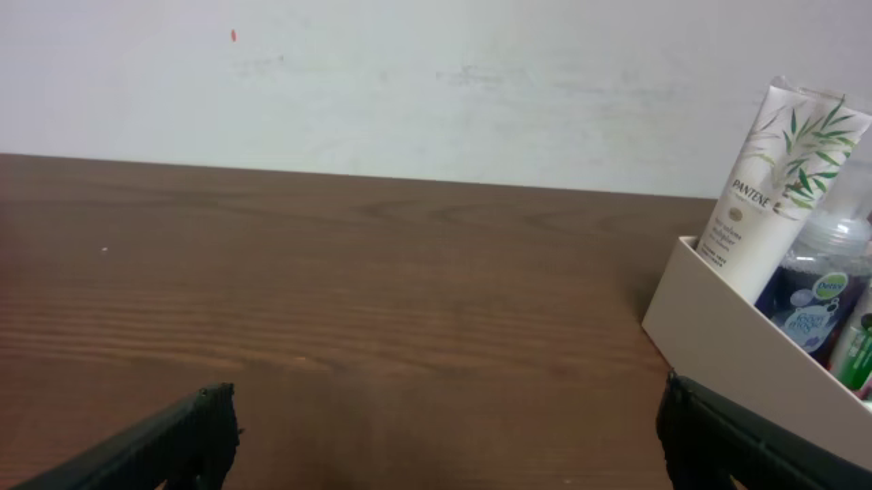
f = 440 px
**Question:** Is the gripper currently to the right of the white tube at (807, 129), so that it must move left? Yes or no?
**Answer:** No.

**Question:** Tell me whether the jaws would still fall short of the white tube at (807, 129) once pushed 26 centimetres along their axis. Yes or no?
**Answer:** No.

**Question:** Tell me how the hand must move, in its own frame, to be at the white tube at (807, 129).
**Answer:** 21.6 centimetres right, 2.0 centimetres up, 19.1 centimetres forward.

